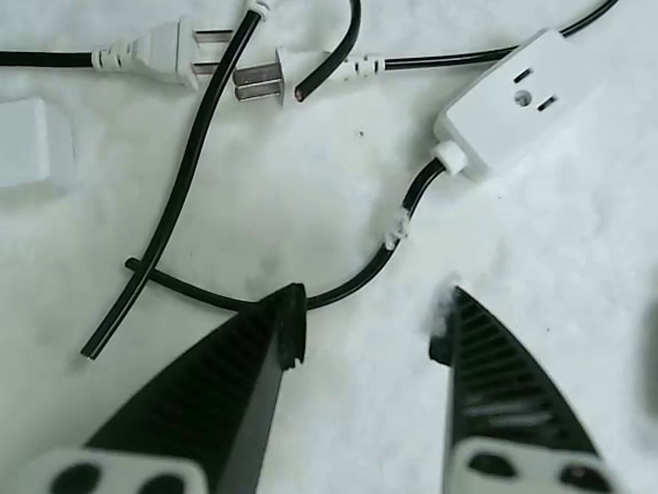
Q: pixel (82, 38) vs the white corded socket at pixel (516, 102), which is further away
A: Pixel (82, 38) is the farther one.
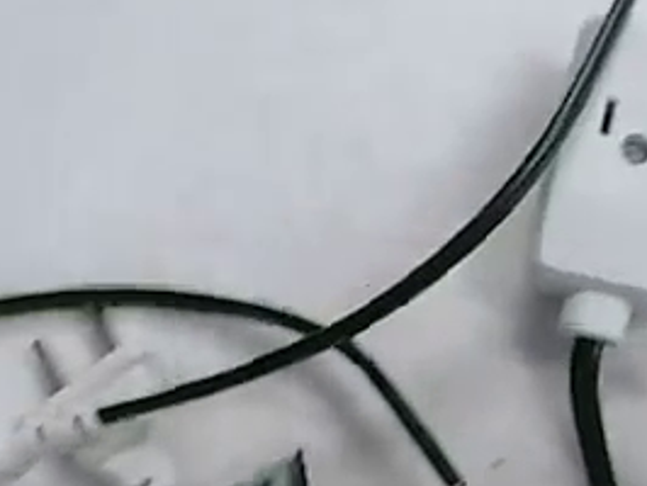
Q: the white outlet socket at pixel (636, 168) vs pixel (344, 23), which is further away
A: Pixel (344, 23) is the farther one.
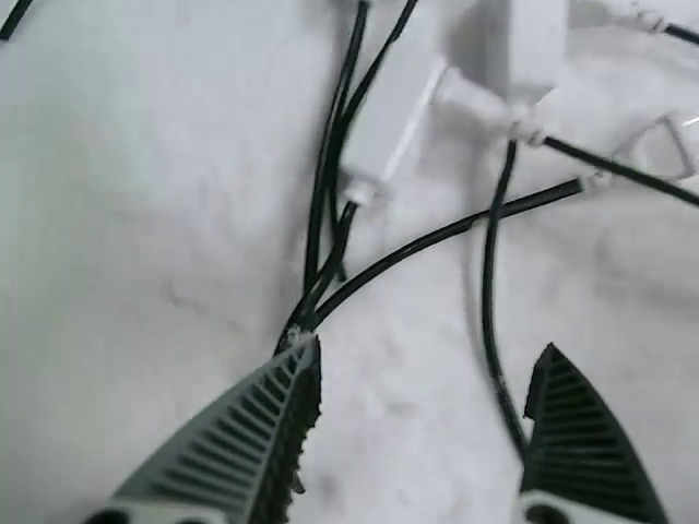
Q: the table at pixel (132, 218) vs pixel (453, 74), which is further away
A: The table at pixel (132, 218) is the farther one.
